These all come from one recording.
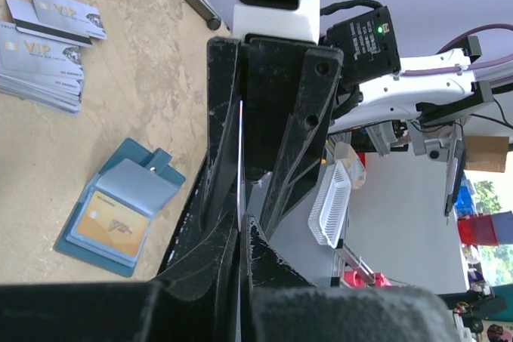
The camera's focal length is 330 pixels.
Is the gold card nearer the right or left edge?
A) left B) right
A

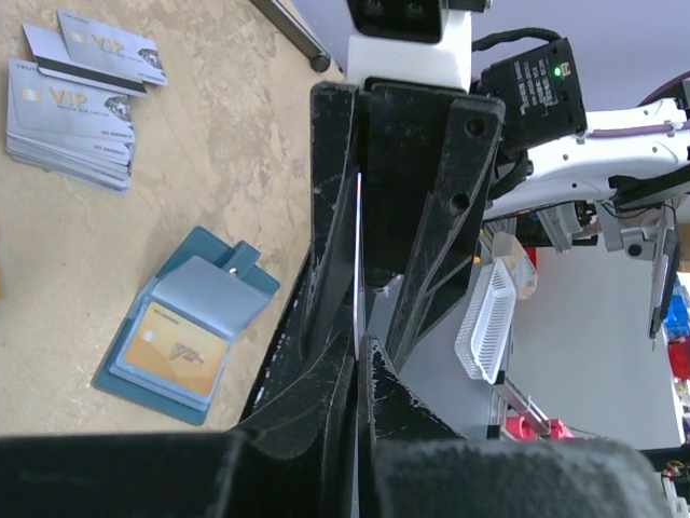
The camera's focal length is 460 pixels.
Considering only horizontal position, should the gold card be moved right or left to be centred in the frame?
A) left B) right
B

